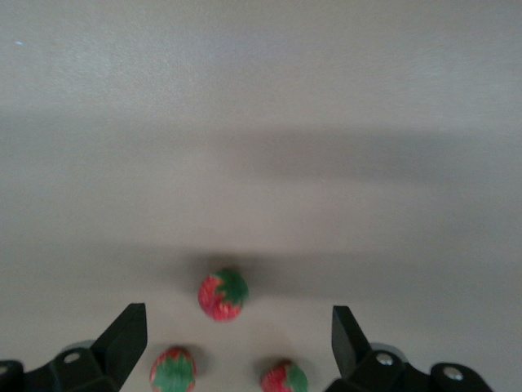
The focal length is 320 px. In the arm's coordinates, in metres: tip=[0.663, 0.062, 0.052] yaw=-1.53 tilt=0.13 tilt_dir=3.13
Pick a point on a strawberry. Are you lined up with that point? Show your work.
Strawberry: pixel (223, 290)
Going straight down, the gripper lands at: (246, 267)
Offset right in the image ≈ -0.013 m
Offset up in the image ≈ -0.005 m
Image right, in the arm's axes = (cos(yaw), sin(yaw)) = (cos(-1.53), sin(-1.53)) = (0.041, -0.999)
Image up, in the arm's axes = (-sin(yaw), cos(yaw)) = (0.999, 0.041)
Move = offset right × image right + offset up × image up = -0.013 × (0.041, -0.999) + (-0.005) × (0.999, 0.041) = (-0.006, 0.013) m
Target = tip + move = (0.663, 0.062) + (-0.006, 0.013) = (0.657, 0.075) m
Length of the move = √((-0.006)² + 0.013²) = 0.014 m
Lined up (within 0.02 m)? 0.014 < 0.02, so yes
